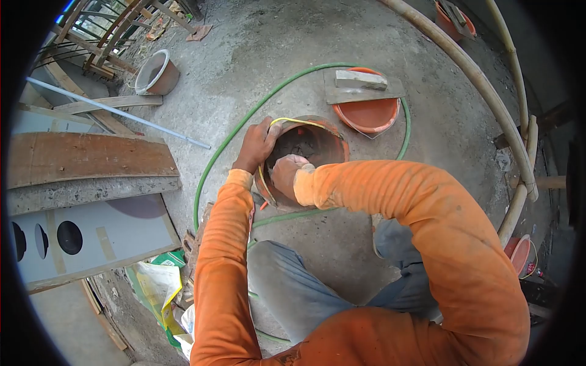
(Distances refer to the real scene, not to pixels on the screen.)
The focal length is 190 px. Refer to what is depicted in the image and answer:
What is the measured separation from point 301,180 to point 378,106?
0.43 m

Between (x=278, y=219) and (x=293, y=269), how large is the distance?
0.907 feet

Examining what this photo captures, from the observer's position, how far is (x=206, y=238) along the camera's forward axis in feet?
1.03

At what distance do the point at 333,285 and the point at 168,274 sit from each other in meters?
0.84

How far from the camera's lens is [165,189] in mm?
707

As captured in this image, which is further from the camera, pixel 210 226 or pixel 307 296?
pixel 307 296

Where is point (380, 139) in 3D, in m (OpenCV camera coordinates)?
(0.348, -0.181, 0.697)

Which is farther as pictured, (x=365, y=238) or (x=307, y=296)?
(x=365, y=238)

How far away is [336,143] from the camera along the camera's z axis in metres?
0.57

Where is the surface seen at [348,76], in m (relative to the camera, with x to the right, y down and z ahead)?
(0.164, -0.331, 0.493)

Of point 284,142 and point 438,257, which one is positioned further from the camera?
point 284,142

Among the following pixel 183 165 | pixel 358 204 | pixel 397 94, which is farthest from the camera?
pixel 183 165

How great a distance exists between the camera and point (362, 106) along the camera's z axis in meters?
0.56

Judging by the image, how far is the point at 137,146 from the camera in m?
0.62

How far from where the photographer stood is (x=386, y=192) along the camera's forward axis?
0.23 m

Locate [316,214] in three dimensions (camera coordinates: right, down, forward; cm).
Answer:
(8.3, 12.0, 73.1)

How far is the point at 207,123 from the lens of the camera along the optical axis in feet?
2.63

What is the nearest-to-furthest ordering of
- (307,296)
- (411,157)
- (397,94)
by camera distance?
(307,296) < (397,94) < (411,157)

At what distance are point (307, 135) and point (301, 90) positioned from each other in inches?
9.70

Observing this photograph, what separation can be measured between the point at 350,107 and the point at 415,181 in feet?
1.45

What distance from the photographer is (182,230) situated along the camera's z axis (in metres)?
0.82

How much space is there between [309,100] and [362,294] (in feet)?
2.91

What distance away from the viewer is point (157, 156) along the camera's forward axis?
0.72 metres
